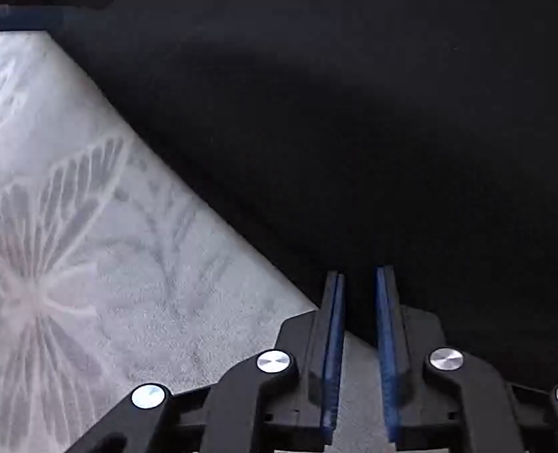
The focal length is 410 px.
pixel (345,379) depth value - 124 millimetres
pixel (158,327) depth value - 148 millimetres
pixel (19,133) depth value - 212 millimetres
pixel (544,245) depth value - 112 millimetres
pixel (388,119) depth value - 134 millimetres
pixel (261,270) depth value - 146 millimetres
